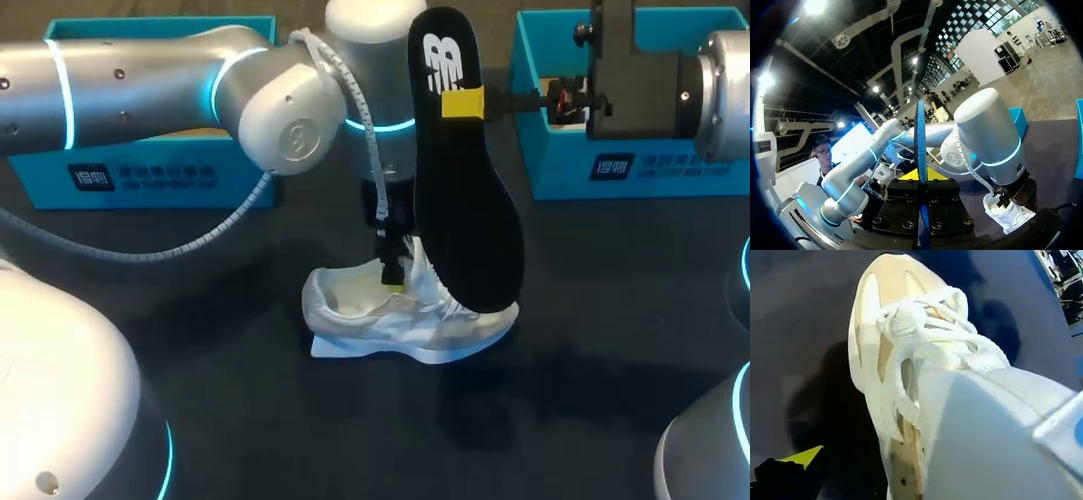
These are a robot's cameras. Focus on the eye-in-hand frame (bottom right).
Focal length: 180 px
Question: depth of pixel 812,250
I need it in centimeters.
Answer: 16.1 cm

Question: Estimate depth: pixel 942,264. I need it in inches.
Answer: 8.2 in

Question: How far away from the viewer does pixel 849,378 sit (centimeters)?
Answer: 16.0 cm

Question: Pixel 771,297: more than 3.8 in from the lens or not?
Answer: Yes

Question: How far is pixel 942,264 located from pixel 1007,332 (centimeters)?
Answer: 12.3 cm

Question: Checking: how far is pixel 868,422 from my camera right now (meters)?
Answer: 0.160 m

